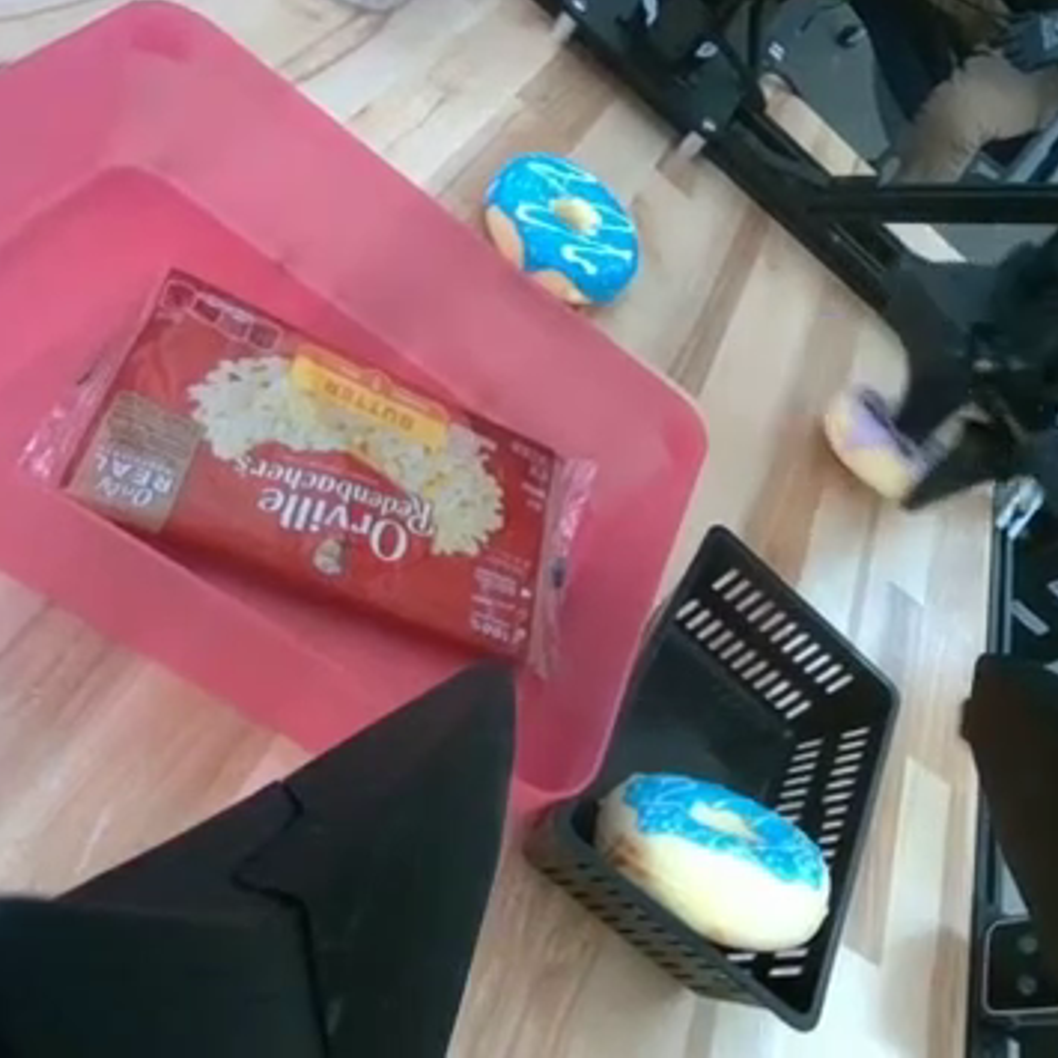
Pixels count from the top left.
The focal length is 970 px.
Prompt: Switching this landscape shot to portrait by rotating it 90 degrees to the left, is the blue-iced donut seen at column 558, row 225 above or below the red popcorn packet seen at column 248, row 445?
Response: above

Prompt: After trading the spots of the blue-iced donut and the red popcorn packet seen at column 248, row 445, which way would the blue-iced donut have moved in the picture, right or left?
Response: left

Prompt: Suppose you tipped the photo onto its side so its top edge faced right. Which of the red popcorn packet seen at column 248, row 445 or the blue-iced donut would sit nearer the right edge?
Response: the blue-iced donut

